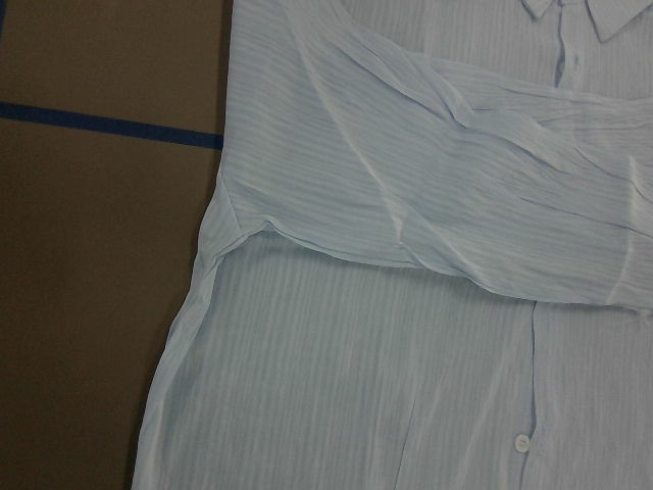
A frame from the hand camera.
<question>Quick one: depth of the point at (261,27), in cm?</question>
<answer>Roughly 32 centimetres from the viewpoint.</answer>
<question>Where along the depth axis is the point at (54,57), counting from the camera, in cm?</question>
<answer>Estimated at 29 centimetres.</answer>
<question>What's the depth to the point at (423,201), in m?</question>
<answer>I'd estimate 0.33 metres.</answer>
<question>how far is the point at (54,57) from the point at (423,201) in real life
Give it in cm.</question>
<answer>Somewhere around 25 centimetres.</answer>
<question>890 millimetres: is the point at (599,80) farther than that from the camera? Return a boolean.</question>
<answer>false</answer>
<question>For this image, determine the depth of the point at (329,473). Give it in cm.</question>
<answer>Around 30 centimetres.</answer>
